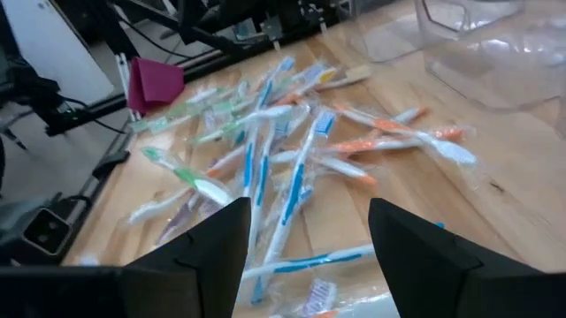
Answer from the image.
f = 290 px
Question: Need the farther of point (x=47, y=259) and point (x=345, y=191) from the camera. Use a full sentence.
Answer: In terms of distance to the camera, between point (x=47, y=259) and point (x=345, y=191) the larger belongs to point (x=47, y=259).

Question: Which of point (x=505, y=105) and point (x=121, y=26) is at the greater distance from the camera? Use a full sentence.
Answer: Seen from the camera, of point (x=505, y=105) and point (x=121, y=26) the further one is point (x=121, y=26).

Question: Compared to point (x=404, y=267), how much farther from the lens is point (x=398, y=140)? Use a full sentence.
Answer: Relative to point (x=404, y=267), point (x=398, y=140) is further back by 19.0cm.

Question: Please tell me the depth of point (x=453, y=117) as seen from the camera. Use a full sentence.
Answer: The estimated depth of point (x=453, y=117) from the camera is 28.3cm.

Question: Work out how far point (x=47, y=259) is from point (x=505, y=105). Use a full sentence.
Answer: The distance of point (x=47, y=259) from point (x=505, y=105) is about 49.2cm.

